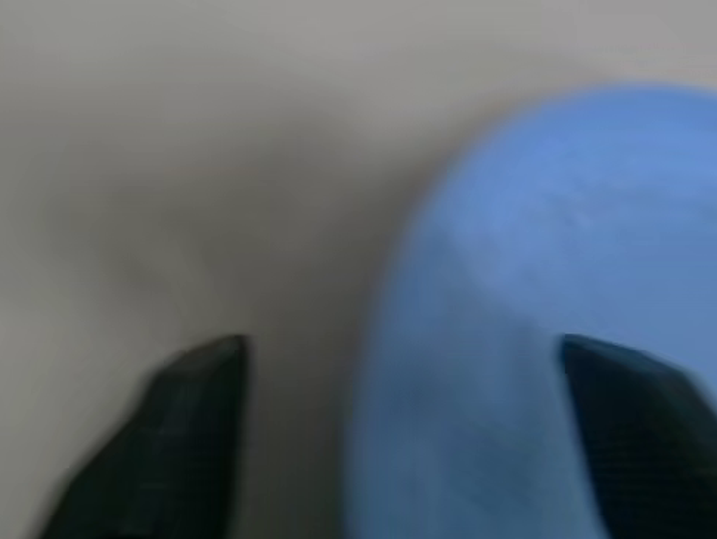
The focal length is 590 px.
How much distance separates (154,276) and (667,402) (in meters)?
0.084

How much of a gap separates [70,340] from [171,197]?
0.032 metres

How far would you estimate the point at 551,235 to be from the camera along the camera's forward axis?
131 millimetres

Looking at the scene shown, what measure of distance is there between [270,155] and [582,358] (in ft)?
0.230

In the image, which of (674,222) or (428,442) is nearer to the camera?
(428,442)

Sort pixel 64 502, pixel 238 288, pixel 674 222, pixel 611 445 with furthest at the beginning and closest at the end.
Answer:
pixel 674 222 → pixel 238 288 → pixel 611 445 → pixel 64 502

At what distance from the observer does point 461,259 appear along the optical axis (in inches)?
4.72

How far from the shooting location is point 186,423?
7.1 cm

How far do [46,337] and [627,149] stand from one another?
0.439ft

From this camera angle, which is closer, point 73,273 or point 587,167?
point 73,273

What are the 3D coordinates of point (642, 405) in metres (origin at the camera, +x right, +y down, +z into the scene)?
(0.038, 0.018, 0.077)

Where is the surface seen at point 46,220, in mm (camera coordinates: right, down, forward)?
(-54, -8, 101)

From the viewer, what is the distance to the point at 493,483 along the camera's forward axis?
0.314 ft

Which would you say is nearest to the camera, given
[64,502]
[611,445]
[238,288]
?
[64,502]

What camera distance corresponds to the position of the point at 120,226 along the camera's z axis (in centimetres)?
10.4

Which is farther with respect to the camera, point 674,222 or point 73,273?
point 674,222

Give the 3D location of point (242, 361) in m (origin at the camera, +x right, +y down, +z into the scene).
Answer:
(-0.019, 0.015, 0.096)

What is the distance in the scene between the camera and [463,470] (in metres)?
0.096

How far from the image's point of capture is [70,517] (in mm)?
61

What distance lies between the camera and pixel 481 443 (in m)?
0.099

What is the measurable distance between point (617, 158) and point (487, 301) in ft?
0.183

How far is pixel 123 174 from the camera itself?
4.25 inches
